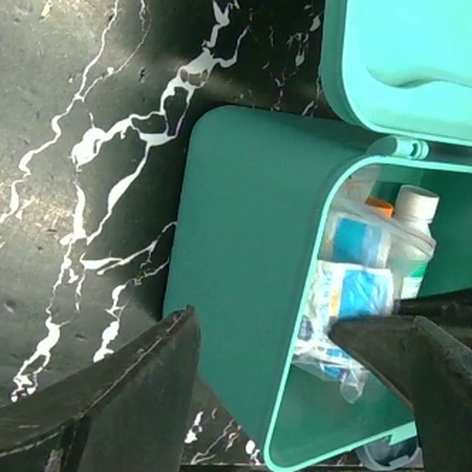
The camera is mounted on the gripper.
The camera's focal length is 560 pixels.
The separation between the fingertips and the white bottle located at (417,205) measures 257 mm.
